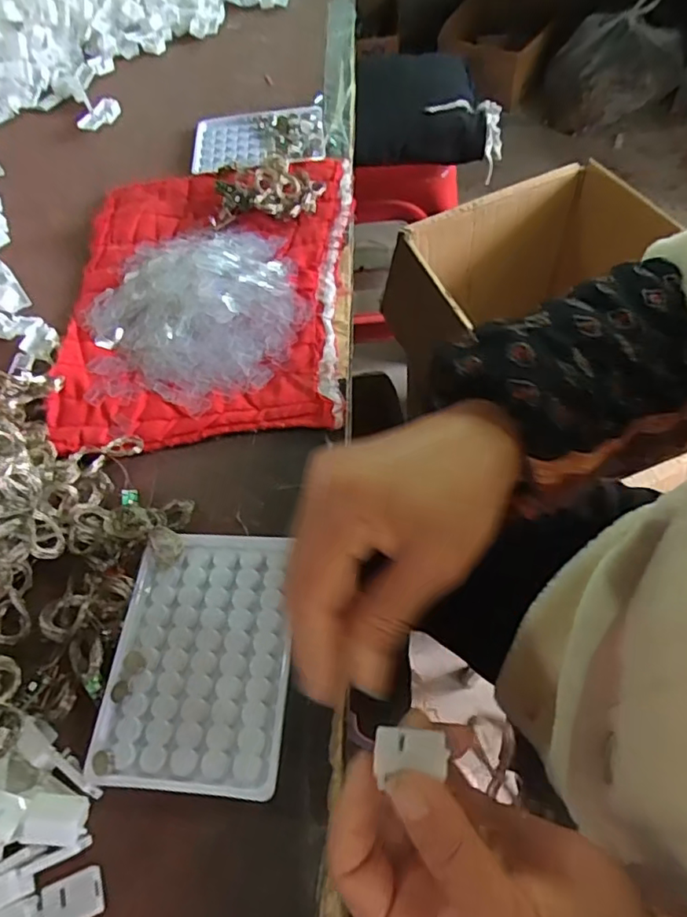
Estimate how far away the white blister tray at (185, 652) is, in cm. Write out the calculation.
Edges: (189, 534), (189, 794)
Real span ~ 14.2 cm
Span in the image = 794 - 534 = 260 px
Focal length ~ 580 px
Distance from the camera = focal length * real span / span in the image = 580 * 14.2 / 260 = 31.7 cm
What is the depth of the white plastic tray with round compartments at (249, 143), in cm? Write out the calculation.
Edges: (193, 149), (324, 132)
Real span ~ 13.2 cm
Span in the image = sqrt((324 - 193)**2 + (149 - 132)**2) = 132 px
Distance from the camera = focal length * real span / span in the image = 580 * 13.2 / 132 = 58.0 cm
